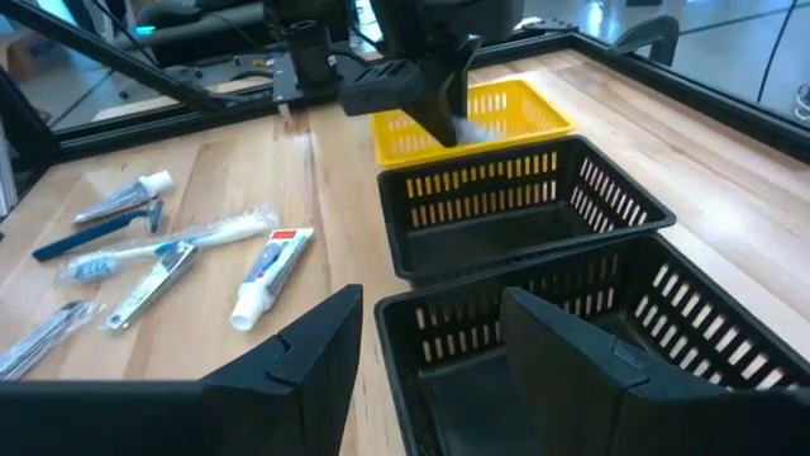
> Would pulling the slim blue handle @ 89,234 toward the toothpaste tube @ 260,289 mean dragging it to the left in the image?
No.
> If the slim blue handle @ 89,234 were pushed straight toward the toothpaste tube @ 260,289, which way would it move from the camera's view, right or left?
Right.
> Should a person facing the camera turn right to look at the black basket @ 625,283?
No.
